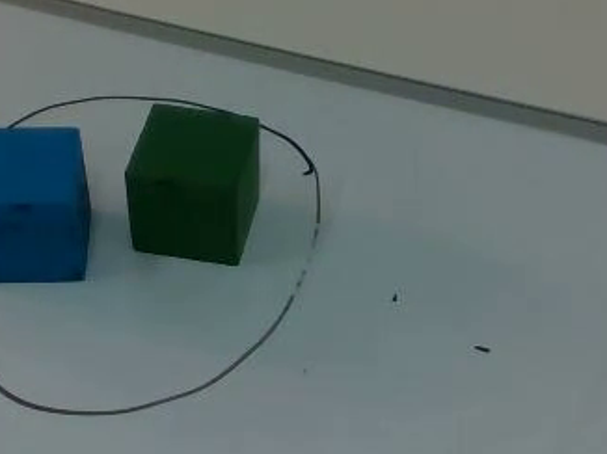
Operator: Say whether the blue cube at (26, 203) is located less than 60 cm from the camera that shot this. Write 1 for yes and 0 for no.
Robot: 1
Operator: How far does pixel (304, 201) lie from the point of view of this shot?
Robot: Approx. 54.2 cm.
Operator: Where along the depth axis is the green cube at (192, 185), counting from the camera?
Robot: Approx. 47.5 cm.
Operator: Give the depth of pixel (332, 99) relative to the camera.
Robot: Approx. 59.9 cm.
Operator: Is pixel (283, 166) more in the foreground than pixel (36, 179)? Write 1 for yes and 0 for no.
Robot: 0
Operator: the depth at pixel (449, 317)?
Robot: Approx. 49.1 cm.
